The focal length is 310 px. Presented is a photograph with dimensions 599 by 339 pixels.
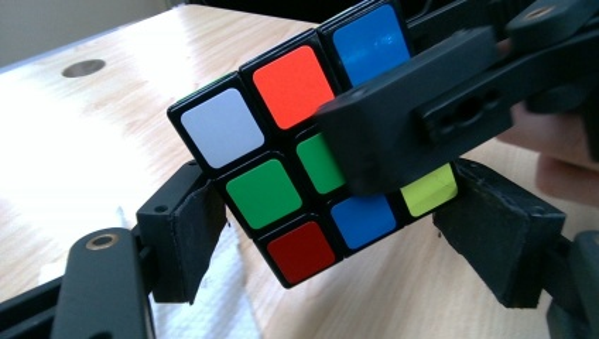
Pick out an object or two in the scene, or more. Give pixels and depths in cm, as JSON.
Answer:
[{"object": "cube", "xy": [283, 184], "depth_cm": 8.1}, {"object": "desk", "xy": [92, 141], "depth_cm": 26.4}]

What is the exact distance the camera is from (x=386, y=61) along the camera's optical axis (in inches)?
2.89

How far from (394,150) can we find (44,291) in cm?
7.6

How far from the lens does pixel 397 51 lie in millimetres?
73

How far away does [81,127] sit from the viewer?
28.2cm

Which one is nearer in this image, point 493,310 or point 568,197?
point 568,197

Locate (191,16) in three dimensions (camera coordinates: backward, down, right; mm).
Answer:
(-504, -253, -178)

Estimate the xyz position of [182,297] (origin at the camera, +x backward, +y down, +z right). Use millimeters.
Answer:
(-74, 31, -28)

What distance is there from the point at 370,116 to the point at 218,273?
14.1 cm

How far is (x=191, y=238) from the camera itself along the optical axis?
0.077 meters

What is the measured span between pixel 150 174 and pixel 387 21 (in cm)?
21.1

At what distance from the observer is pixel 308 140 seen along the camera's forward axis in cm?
7.7

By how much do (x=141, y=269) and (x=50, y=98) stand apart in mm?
369

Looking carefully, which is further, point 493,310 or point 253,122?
point 493,310

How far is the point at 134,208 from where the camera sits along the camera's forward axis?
0.678ft

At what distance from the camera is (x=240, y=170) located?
0.261 ft

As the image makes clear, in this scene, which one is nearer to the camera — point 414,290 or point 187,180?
point 187,180

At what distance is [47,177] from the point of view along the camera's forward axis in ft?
0.767
